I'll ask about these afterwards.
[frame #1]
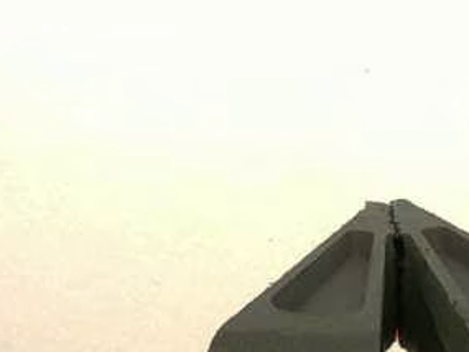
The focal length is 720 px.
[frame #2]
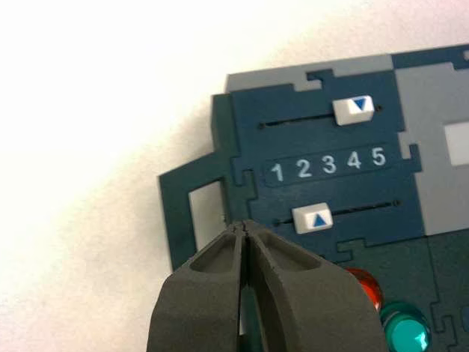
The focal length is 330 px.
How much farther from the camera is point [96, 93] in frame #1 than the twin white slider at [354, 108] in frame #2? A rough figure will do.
34 cm
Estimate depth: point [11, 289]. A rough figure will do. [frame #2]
25 cm
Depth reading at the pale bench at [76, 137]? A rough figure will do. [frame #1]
50 cm
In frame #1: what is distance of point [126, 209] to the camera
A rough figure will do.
47 cm
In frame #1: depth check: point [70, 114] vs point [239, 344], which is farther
point [70, 114]
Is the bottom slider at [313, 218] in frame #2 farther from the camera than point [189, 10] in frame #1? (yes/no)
no
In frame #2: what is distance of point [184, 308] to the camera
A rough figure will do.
7 cm
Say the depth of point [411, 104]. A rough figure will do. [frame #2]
20 cm
